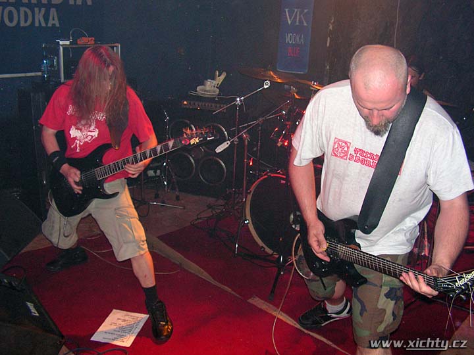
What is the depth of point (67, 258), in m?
3.158
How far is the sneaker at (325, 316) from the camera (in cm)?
278.5
